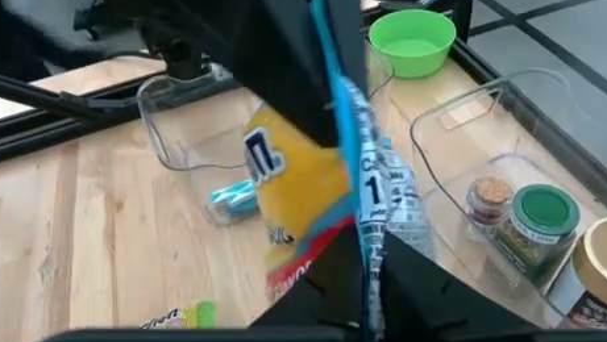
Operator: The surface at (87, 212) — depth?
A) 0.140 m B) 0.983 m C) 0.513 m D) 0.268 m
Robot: C
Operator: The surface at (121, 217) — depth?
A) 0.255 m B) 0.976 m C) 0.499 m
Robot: C
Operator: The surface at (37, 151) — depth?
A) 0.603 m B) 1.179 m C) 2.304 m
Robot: A
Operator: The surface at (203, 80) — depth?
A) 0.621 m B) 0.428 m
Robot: A
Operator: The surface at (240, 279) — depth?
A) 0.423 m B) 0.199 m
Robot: A
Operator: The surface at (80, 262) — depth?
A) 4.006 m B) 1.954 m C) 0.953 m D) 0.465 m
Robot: D
